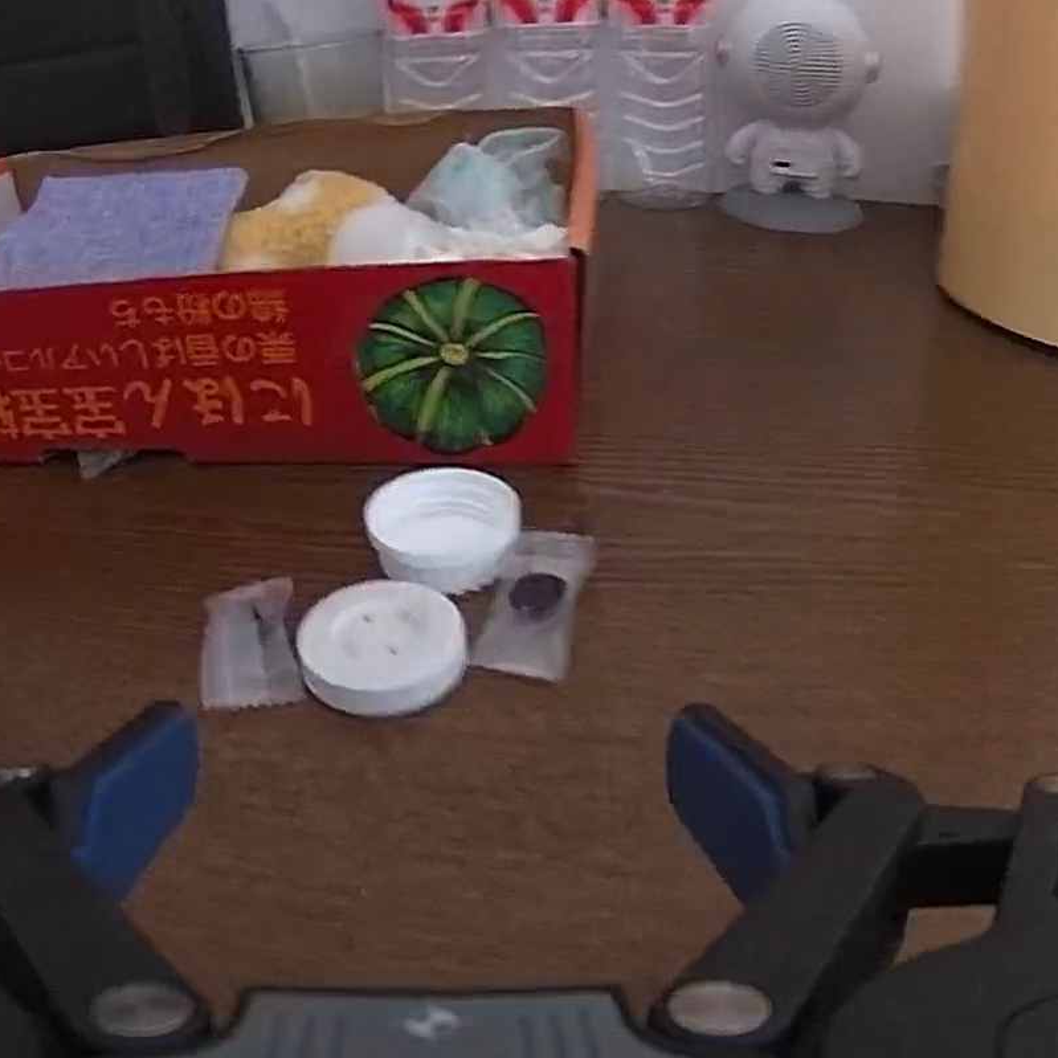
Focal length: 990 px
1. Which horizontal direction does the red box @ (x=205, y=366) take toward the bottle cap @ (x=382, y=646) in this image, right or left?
right
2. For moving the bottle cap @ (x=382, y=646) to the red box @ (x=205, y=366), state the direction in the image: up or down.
up
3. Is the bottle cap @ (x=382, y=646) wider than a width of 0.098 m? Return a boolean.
false
